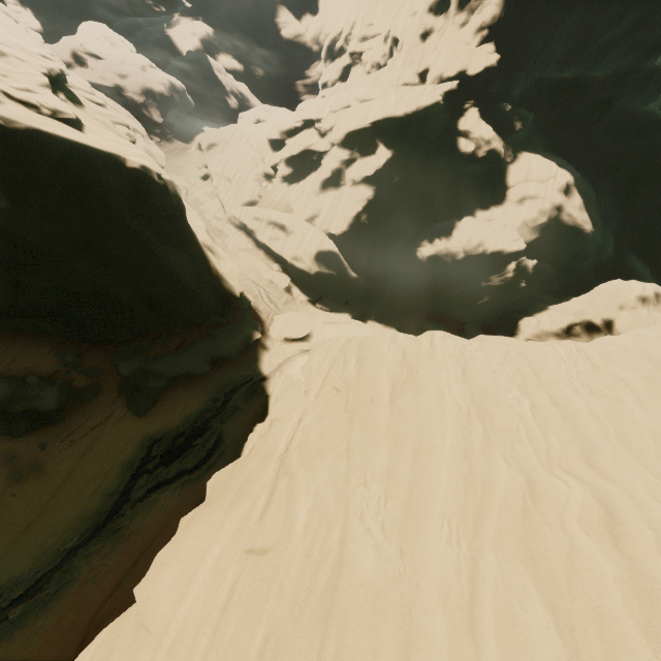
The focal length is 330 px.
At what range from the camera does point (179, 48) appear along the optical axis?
253 ft

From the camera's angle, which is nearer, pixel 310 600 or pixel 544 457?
pixel 310 600

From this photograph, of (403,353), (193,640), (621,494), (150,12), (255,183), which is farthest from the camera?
(150,12)

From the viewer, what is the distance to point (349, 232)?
31.6m

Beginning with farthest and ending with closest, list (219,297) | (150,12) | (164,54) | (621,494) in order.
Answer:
(164,54), (150,12), (219,297), (621,494)

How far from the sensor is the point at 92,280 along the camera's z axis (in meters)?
14.9

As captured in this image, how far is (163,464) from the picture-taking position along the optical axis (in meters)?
16.9

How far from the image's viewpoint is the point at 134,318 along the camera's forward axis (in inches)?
671

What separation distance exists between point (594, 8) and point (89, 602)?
54.2 metres

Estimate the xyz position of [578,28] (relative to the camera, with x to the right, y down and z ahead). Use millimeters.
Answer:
(23545, -28636, 31328)

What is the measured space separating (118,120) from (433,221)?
26449 mm

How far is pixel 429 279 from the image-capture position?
32.4m

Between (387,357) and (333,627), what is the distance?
33.0ft

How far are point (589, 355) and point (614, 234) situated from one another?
1279 inches

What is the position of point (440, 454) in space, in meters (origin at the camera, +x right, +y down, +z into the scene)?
(3.34, 3.78, 10.04)

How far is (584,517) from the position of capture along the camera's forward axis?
8.20 meters

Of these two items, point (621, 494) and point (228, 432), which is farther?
point (228, 432)

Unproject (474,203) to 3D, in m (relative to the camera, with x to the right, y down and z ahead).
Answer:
(14.02, -12.31, 32.16)

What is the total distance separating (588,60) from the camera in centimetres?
3350

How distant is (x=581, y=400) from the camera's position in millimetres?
11711

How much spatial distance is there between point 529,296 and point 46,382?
127 ft

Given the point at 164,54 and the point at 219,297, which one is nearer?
the point at 219,297

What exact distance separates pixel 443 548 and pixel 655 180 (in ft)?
161
